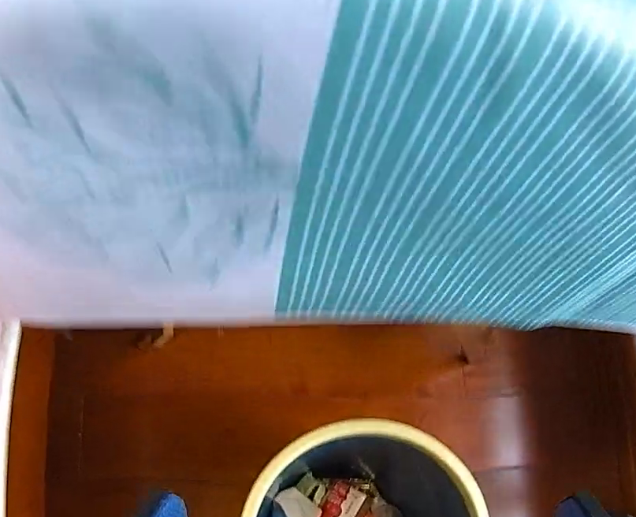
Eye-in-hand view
At what distance from the camera does the round cream-rimmed bin located at (x=264, y=498) appear?
Estimated at 0.411 m.

At what distance from the camera does the spot at (x=409, y=351) appear?
Estimated at 0.728 m.

At what distance from the camera does the tablecloth located at (x=548, y=104) appear?
Estimated at 0.091 m.

At what distance from the camera does the striped teal-and-white cloth located at (x=508, y=104) appear?
Estimated at 0.092 m.

At what distance from the camera does the spot at (x=396, y=491) appear?
Estimated at 0.547 m.

At what distance from the camera does the spot at (x=112, y=348) appear?
Estimated at 0.672 m.

Out of the spot at (x=467, y=236) and the spot at (x=319, y=367), which is closer in?
The spot at (x=467, y=236) is in front.

